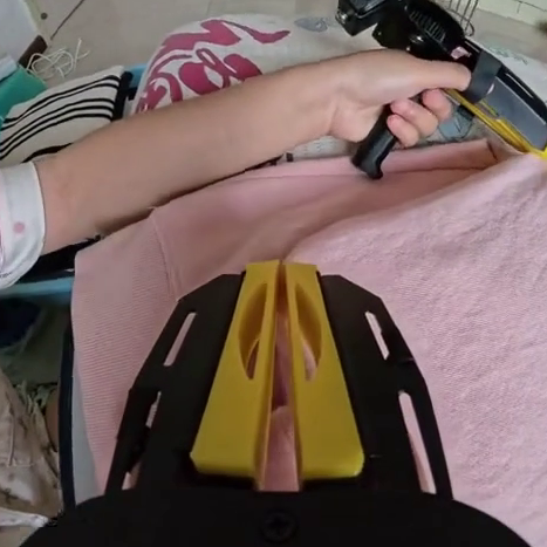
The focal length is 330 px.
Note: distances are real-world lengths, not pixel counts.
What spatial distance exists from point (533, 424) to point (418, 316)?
11.3 centimetres

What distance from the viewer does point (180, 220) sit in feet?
0.765

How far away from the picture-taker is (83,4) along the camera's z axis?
5.707ft

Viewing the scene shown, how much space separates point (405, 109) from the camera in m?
0.226

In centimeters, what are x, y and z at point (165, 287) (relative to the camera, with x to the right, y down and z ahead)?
(-6.9, 0.9, 20.5)

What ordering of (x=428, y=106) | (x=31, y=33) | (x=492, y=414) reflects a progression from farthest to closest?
(x=31, y=33)
(x=428, y=106)
(x=492, y=414)

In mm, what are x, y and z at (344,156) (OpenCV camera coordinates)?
(62, -103, 278)

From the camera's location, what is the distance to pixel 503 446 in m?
0.160

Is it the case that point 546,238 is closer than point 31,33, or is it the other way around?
point 546,238

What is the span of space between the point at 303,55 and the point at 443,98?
21.4 cm

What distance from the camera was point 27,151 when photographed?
20.26 inches

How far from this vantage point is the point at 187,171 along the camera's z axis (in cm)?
25.1

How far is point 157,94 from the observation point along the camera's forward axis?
0.349 meters

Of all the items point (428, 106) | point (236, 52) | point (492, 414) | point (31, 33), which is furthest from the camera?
point (31, 33)

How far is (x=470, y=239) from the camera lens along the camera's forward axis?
214 mm

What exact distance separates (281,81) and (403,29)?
108 mm

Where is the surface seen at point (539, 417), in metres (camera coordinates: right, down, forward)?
(0.177, 0.096, 0.165)

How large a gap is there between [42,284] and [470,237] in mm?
627

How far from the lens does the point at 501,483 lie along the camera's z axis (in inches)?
5.94

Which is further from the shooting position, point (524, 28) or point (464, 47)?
point (524, 28)

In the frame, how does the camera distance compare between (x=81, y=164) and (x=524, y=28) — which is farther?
(x=524, y=28)

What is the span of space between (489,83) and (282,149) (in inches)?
6.73

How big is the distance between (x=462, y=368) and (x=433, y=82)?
0.651 ft
